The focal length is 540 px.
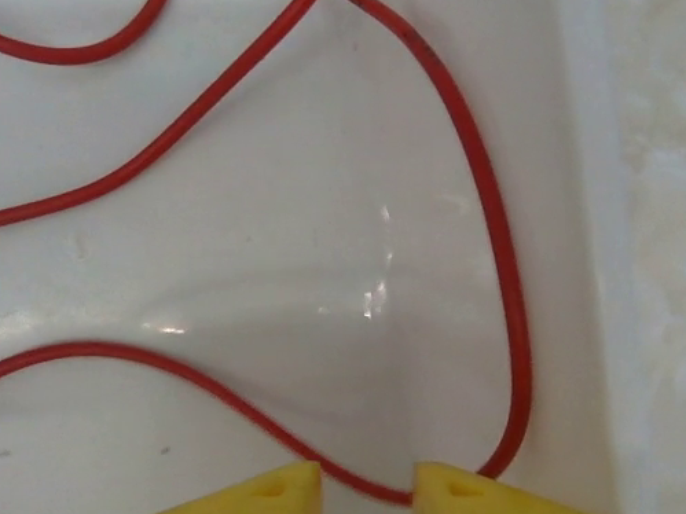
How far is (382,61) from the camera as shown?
11.8 centimetres

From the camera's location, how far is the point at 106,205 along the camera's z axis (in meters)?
0.114

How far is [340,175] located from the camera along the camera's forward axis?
11.9 cm

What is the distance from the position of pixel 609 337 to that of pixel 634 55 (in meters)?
0.070

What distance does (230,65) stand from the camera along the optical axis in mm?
115

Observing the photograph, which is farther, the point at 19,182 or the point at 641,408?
the point at 641,408

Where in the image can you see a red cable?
[509, 294]

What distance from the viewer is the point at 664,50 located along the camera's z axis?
13.2cm

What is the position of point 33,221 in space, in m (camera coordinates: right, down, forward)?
(-0.063, -0.007, 0.112)

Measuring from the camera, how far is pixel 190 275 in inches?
4.61

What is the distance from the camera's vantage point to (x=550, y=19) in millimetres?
128

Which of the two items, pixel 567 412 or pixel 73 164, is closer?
pixel 73 164

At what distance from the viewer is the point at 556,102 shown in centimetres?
12.9

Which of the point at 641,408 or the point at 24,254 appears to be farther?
the point at 641,408

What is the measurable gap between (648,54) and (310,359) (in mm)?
110

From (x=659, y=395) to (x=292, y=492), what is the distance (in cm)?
10.9

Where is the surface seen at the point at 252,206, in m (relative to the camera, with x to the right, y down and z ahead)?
(-0.019, -0.011, 0.118)

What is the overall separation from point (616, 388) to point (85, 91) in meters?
0.142
